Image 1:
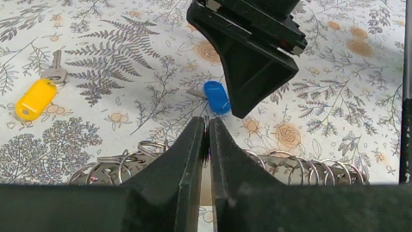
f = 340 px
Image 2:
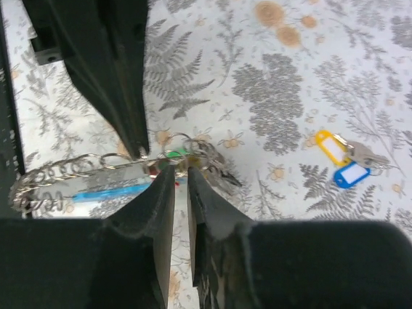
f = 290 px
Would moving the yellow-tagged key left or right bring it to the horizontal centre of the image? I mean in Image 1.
right
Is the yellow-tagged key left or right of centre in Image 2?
right
